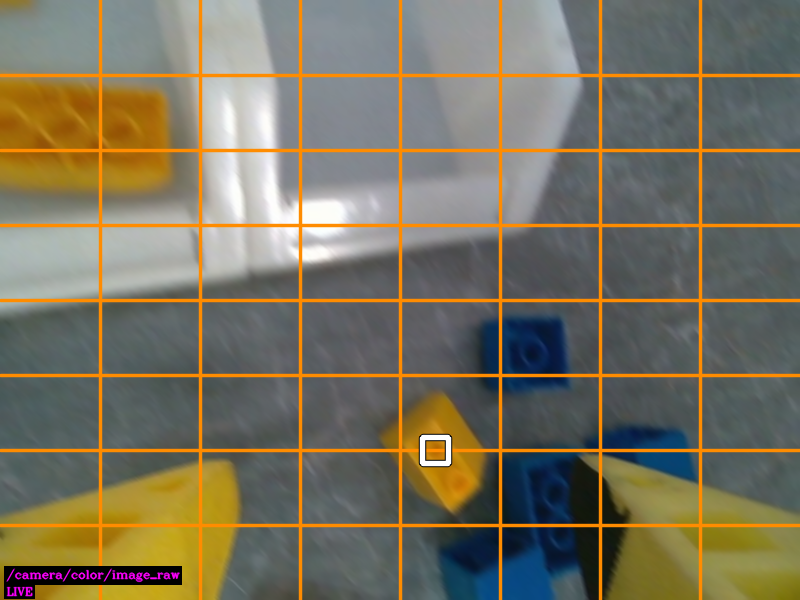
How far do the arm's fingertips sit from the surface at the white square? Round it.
9 centimetres
